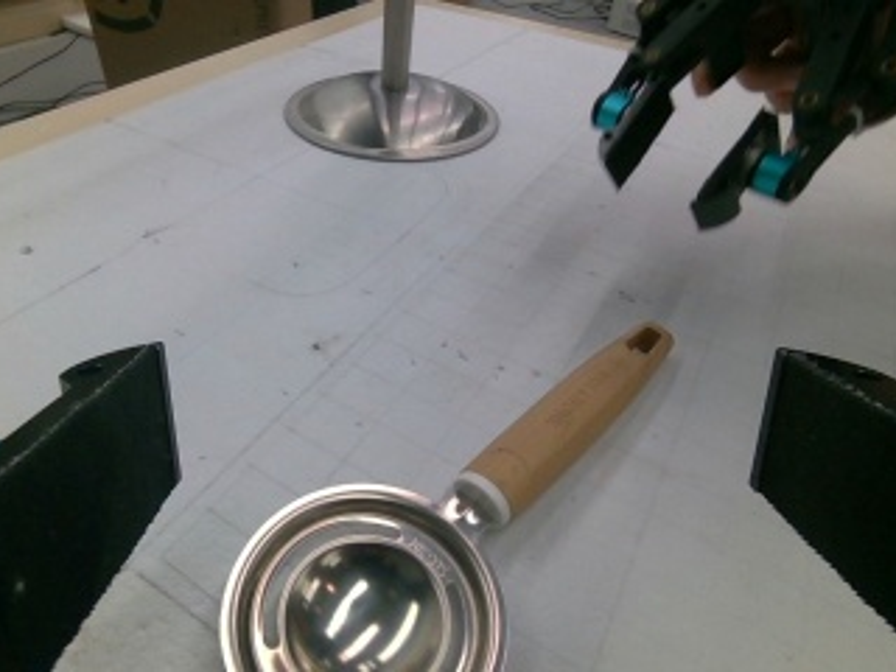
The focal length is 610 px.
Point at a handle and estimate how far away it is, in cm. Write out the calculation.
Pixel: (550, 438)
Opposite edges: (546, 396), (591, 442)
Span in the image = √((591 - 546)² + (442 - 396)²) = 64 px
Physical span ≈ 2.1 cm
Depth = focal length × physical span / span in the image = 610 × 2.1 / 64 = 20.0 cm
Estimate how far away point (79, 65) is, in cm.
210.8
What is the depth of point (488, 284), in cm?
28.6
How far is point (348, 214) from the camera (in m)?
0.32
